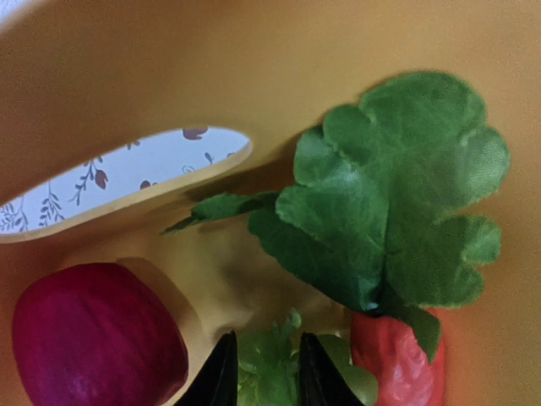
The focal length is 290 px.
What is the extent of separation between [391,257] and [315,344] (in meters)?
0.037

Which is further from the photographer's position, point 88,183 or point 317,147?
point 88,183

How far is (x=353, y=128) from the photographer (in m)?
0.051

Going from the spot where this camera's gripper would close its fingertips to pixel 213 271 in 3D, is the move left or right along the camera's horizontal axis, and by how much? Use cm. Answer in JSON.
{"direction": "left", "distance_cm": 2.6}

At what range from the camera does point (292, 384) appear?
0.288 feet

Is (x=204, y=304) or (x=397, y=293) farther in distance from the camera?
(x=204, y=304)

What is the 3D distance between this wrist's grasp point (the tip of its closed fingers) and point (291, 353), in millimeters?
14

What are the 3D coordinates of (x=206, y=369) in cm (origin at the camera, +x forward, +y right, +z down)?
(6.9, -1.7, 4.7)

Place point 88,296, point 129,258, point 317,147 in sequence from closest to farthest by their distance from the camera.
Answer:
point 317,147 < point 88,296 < point 129,258

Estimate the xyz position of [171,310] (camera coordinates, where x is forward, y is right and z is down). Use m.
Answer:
(0.128, -0.047, 0.054)

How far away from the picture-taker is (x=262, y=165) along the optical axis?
69mm

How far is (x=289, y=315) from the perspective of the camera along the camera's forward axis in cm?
12.7

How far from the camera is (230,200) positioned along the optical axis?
7.4 cm

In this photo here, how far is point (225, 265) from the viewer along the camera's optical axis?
0.129 m

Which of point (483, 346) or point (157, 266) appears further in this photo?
point (157, 266)

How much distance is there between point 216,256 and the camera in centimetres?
12.9

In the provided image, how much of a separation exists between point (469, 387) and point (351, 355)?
2.10 inches

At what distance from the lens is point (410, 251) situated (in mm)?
61

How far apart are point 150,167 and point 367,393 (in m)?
0.133

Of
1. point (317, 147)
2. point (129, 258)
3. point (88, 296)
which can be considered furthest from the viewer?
point (129, 258)

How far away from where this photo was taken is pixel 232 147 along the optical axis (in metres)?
0.132

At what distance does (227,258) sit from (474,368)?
11.5 cm

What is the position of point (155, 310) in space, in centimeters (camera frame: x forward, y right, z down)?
(9.7, -4.2, 4.2)

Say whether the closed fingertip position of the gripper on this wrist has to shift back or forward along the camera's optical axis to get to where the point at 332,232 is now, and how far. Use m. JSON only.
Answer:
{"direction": "back", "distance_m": 0.023}

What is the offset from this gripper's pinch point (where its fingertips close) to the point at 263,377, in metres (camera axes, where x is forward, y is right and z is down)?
(-0.001, -0.002, 0.014)

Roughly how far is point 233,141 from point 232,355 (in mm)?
92
